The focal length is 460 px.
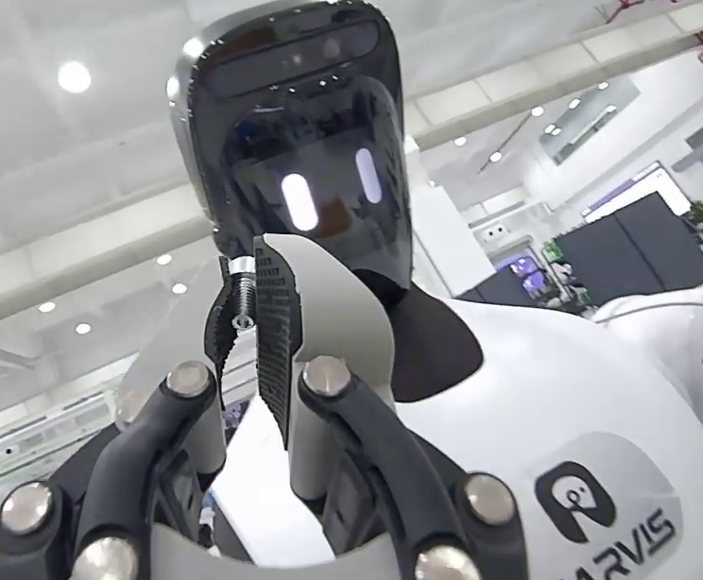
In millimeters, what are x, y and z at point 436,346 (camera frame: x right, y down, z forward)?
(50, 37, 302)

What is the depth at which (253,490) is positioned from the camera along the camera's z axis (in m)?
0.27

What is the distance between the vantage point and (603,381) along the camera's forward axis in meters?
0.27

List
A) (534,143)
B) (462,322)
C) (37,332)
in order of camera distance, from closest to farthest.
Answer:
(462,322), (37,332), (534,143)

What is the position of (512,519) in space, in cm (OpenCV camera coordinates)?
(2.4, 3.5, 7.3)

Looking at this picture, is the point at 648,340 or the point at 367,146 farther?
the point at 648,340

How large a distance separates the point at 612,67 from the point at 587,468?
253.62 inches

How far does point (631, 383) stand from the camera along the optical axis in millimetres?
272

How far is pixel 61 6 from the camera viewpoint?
2555 mm

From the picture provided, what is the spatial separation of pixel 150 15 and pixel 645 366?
3.65 metres

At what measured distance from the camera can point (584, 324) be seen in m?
0.33

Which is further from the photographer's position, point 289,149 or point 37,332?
point 37,332

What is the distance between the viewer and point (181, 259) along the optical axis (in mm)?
4922

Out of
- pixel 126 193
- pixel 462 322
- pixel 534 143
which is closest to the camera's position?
pixel 462 322

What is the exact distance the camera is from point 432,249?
4104 mm

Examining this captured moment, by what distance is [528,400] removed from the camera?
0.836 ft

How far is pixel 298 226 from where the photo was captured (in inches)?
11.39

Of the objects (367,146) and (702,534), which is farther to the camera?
(367,146)

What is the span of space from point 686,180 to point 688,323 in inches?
254.31

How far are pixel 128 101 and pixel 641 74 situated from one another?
6.28 meters

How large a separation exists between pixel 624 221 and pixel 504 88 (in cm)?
250.4

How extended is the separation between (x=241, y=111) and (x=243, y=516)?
236mm

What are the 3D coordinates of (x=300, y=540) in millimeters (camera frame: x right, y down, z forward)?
(-29, 132, 238)
